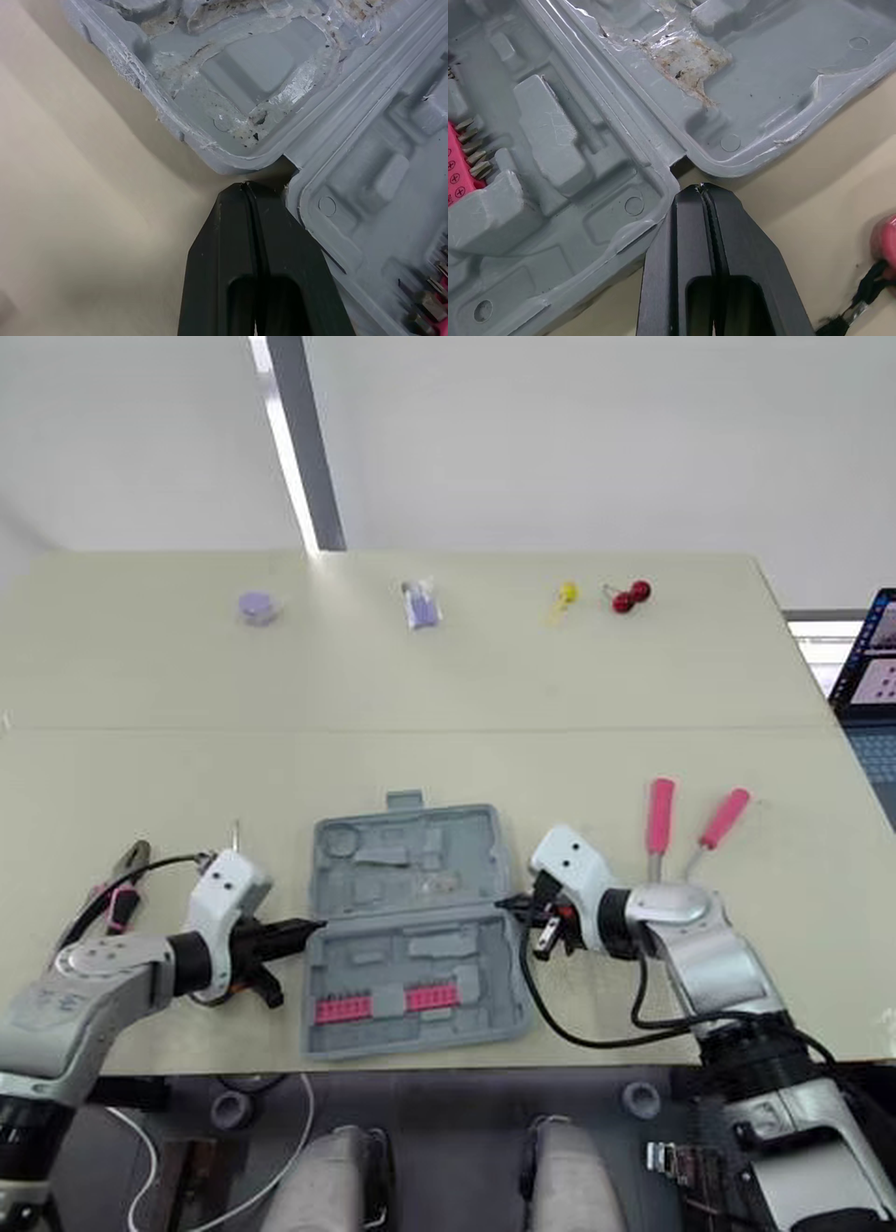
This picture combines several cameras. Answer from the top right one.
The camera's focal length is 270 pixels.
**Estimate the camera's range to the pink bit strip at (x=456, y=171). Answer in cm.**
roughly 12.0 cm

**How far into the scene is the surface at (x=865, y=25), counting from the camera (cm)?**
roughly 12.5 cm

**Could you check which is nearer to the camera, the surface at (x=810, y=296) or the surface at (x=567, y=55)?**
the surface at (x=810, y=296)

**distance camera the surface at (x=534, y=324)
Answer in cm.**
roughly 8.2 cm

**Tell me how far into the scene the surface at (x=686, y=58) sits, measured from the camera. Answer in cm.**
roughly 13.1 cm

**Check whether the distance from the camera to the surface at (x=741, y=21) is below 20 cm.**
yep

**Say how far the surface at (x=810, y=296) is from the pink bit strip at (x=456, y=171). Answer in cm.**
roughly 15.0 cm

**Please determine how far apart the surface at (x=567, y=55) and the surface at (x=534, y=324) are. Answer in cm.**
roughly 10.9 cm

